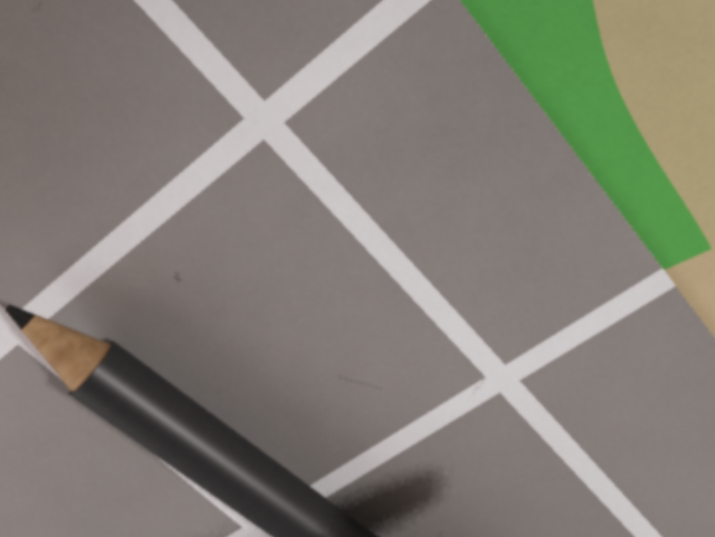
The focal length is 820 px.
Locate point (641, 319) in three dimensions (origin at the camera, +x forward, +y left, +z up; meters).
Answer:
(0.133, -0.047, -0.008)

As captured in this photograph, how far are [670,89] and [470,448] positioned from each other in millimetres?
71

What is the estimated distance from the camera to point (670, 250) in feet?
0.417

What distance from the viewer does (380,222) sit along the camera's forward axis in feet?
0.420

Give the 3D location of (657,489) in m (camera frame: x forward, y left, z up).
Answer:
(0.150, -0.056, -0.041)

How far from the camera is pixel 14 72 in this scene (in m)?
0.121

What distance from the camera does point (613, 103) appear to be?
11.7 centimetres

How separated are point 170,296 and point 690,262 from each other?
0.276ft

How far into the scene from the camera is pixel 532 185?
0.403ft

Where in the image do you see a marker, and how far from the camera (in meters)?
(279, 502), 0.145 meters

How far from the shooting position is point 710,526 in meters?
0.153

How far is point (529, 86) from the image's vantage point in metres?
0.116

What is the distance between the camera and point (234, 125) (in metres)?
0.122
